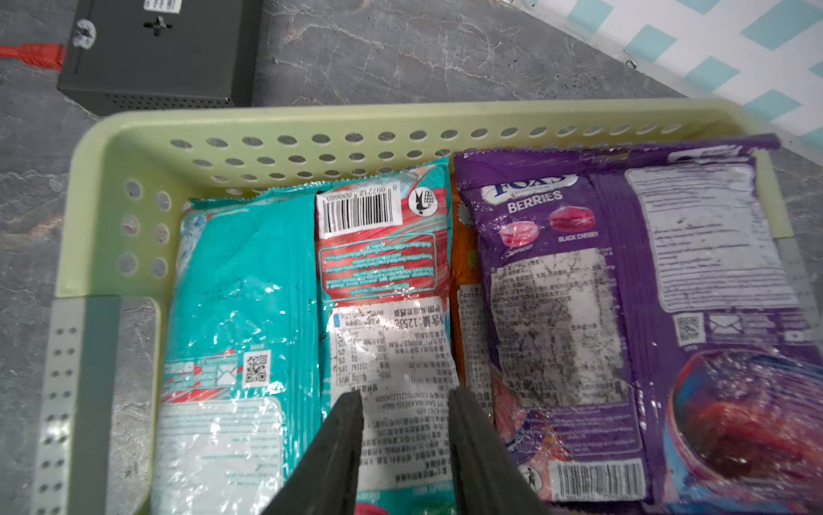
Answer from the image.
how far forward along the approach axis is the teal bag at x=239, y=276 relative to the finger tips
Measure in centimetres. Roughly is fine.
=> Roughly 4 cm
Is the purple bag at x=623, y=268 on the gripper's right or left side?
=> Right
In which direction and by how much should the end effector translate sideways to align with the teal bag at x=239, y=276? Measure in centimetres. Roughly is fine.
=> Left 7 cm
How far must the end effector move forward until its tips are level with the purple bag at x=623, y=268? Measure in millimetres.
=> Roughly 45 mm
